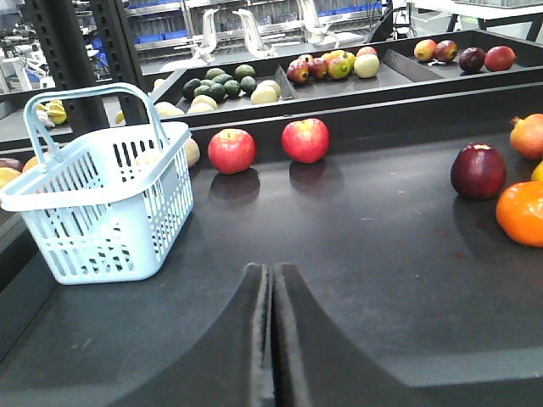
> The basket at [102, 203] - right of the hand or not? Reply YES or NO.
NO.
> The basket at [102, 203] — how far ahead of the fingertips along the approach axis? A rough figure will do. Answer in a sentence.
Along the gripper's pointing direction, the basket at [102, 203] lies ahead of the fingertips by 37 cm.
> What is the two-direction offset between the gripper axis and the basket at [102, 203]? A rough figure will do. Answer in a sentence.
Aligning the claw with the basket at [102, 203] in the tool frame takes 19 cm to the left and 12 cm down.
